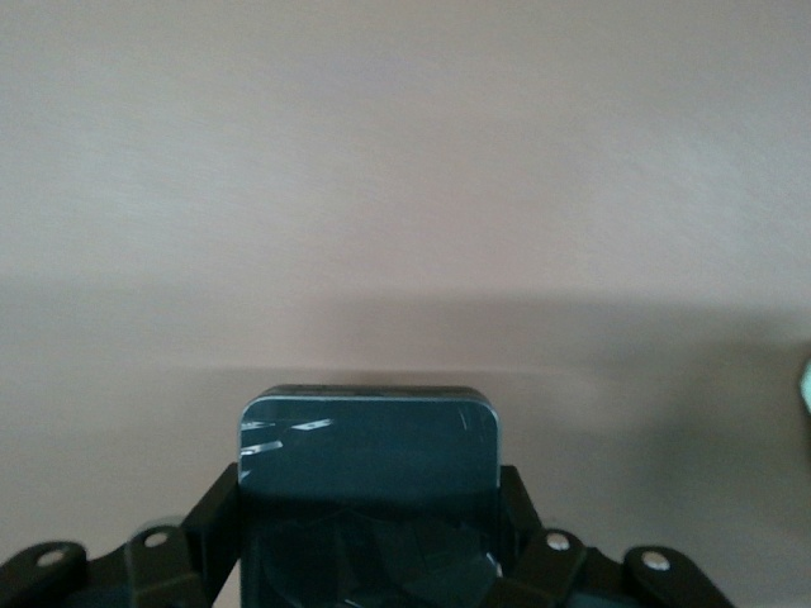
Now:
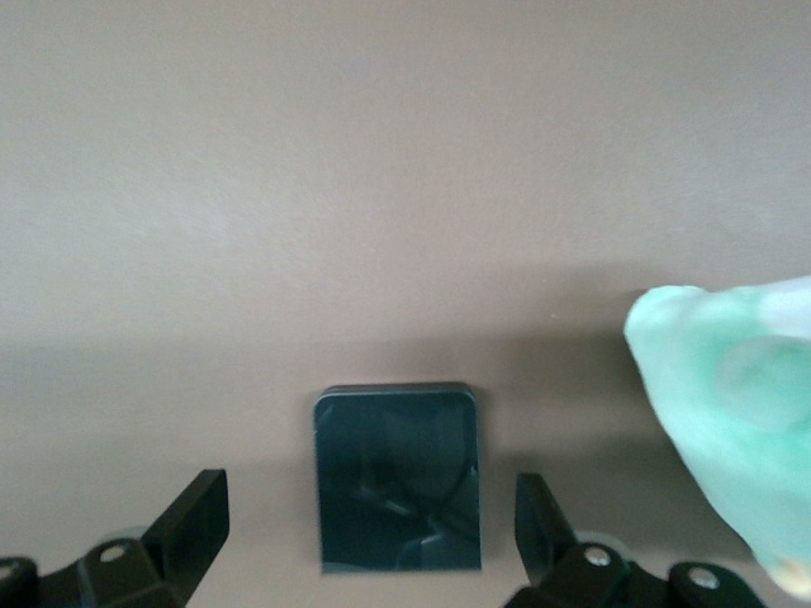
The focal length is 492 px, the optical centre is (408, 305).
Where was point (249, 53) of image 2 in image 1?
[413, 40]
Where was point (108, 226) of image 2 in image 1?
[232, 232]
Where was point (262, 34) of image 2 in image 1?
[431, 18]
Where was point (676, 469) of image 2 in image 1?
out of view
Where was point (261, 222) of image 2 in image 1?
[415, 239]
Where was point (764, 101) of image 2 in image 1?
out of view
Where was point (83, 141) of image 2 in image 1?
[206, 129]
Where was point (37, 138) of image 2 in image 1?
[150, 123]
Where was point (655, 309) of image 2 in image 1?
out of view
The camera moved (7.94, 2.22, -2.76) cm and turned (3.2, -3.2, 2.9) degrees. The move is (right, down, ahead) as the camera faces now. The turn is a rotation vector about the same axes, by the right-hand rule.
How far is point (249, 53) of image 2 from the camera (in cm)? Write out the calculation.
Same point in image 1: (413, 40)
Lens distortion: small
Corrected for the turn = (413, 40) rotated by (-3.2, 3.2, -2.9) degrees = (428, 74)
Shift in x = 428 - 249 = 179 px
Pixels from centre = 428 - 408 = 20 px
Depth = (focal length × move right - pixels from centre × move ahead) / shift = (492 × 7.94 - 20 × (-2.76)) / 179 = (3906.48 - (-55.2)) / 179 = 3961.68 / 179 = 22.1 cm
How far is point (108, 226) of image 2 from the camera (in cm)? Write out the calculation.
Same point in image 1: (232, 232)
Lens distortion: small
Corrected for the turn = (232, 232) rotated by (-3.2, 3.2, -2.9) degrees = (261, 269)
Shift in x = 261 - 108 = 153 px
Pixels from centre = 261 - 408 = -147 px
Depth = (focal length × move right - pixels from centre × move ahead) / shift = (492 × 7.94 - (-147) × (-2.76)) / 153 = (3906.48 - 405.72) / 153 = 3500.76 / 153 = 22.9 cm
